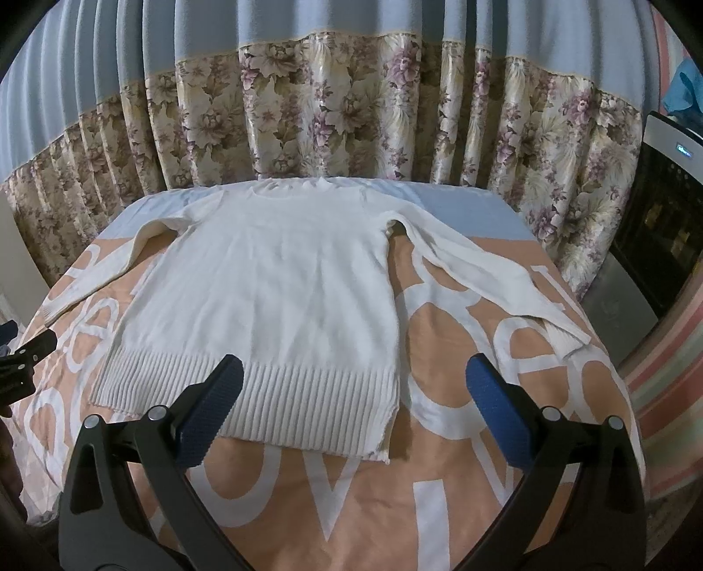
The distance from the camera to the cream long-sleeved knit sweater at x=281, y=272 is 36.4 centimetres.
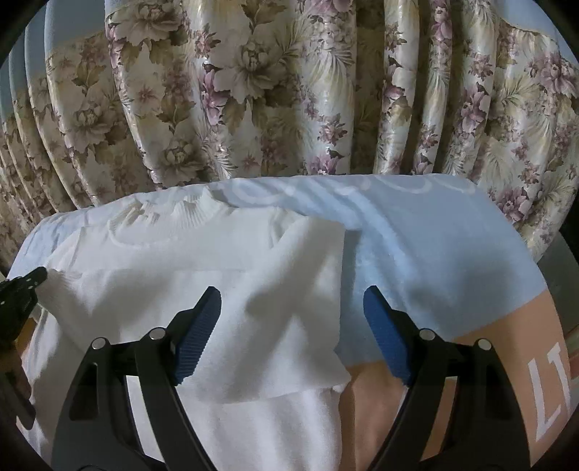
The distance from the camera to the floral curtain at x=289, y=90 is 41.0 centimetres.
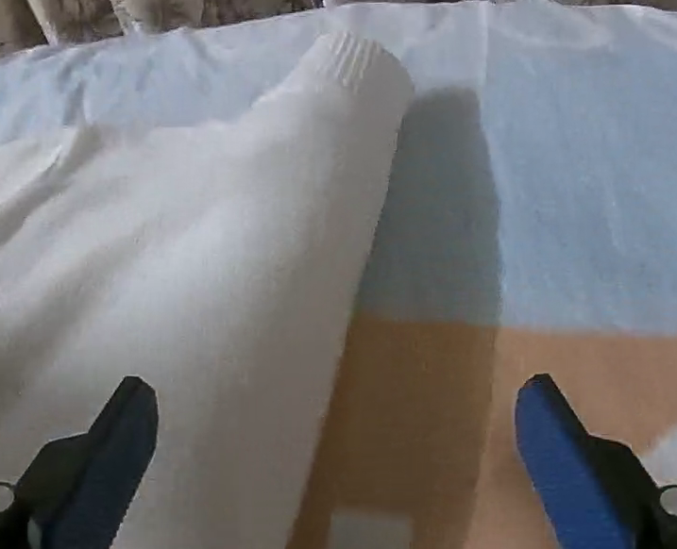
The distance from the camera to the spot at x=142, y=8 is 56.4 centimetres.
